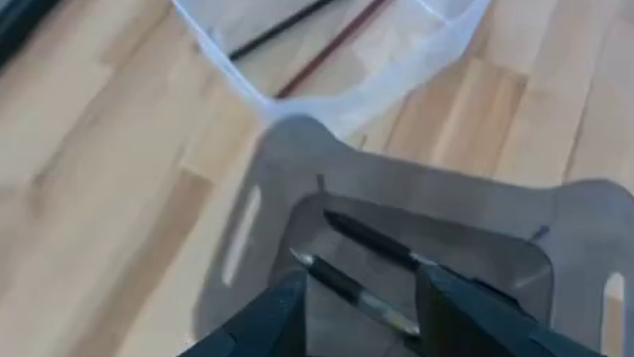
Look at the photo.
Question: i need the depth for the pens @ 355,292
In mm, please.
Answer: 296 mm.

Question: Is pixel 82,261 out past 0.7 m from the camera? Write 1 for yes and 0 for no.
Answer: 0

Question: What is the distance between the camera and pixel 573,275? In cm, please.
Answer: 29.3 cm.

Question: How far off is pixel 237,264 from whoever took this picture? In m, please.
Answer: 0.309 m.

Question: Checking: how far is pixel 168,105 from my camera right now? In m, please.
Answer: 0.373 m.

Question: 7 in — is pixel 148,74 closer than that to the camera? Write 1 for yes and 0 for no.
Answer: 0

